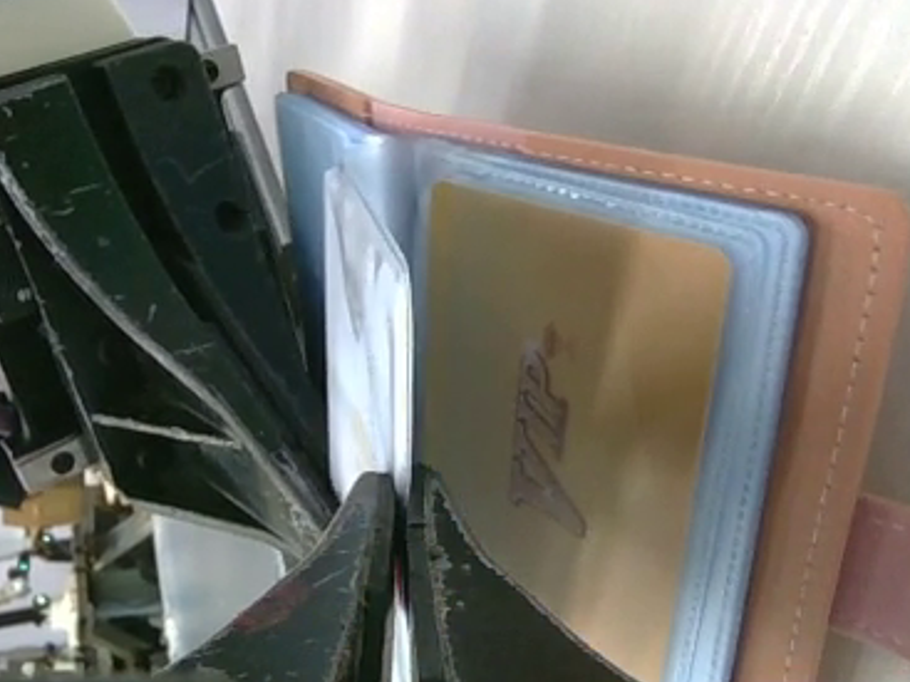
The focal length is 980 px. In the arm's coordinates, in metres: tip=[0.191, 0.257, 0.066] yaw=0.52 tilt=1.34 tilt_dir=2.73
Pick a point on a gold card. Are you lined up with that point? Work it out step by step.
Gold card: at (571, 326)
Where the gripper would land if lowered straight down: (540, 487)
Gap right in the picture ≈ 0.014 m
Gap up in the picture ≈ 0.026 m
Picture right, in the arm's axes = (cos(yaw), sin(yaw)) = (cos(0.52), sin(0.52)) = (0.868, 0.497)
Picture up, in the arm's axes = (-sin(yaw), cos(yaw)) = (-0.497, 0.868)
Move = gap right * picture right + gap up * picture up = 0.014 * (0.868, 0.497) + 0.026 * (-0.497, 0.868) = (-0.001, 0.030) m
Goal = tip + move = (0.191, 0.257) + (-0.001, 0.030) = (0.190, 0.287) m
Distance to move = sqrt((-0.001)^2 + 0.030^2) = 0.030 m
Lined up (within 0.02 m)? 0.030 >= 0.02, so no
